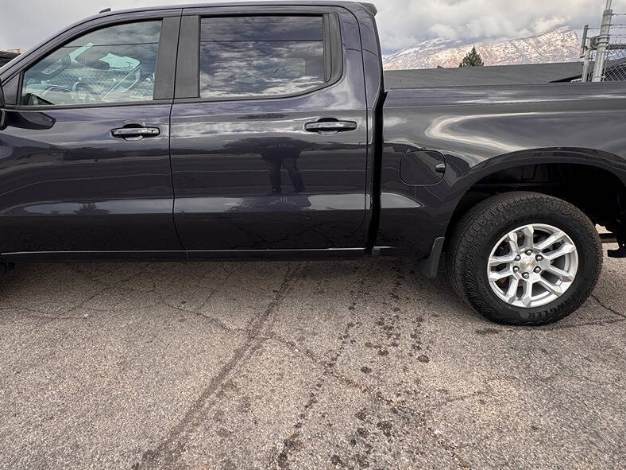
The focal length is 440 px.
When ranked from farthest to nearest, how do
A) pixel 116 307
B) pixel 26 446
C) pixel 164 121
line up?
pixel 116 307, pixel 164 121, pixel 26 446

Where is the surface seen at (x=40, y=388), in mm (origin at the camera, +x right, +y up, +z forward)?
(-1365, -760, 2077)

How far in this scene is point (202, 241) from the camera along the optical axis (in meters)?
2.56

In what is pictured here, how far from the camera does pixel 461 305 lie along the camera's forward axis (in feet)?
10.2

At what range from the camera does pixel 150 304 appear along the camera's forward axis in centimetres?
292

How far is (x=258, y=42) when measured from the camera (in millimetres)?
2502

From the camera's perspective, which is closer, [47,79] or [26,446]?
[26,446]

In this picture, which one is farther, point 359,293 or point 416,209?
point 359,293

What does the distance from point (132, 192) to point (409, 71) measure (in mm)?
18935

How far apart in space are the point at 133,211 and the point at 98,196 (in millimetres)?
218

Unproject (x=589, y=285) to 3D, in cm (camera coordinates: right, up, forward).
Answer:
(157, -28, 277)

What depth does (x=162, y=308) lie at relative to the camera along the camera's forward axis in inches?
113

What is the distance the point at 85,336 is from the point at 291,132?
5.65 ft

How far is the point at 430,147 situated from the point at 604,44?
22.0ft

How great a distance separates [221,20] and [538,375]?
2.59 metres

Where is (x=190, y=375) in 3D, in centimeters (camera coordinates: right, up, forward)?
(-64, -72, 223)

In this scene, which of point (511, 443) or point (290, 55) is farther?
point (290, 55)

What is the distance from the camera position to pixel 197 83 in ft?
7.96

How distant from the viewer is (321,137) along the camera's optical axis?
2.42 metres

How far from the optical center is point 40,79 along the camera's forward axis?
2379 mm

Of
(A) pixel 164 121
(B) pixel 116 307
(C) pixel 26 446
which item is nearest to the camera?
(C) pixel 26 446

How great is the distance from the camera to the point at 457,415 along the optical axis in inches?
82.2

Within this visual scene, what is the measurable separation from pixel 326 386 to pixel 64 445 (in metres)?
1.19
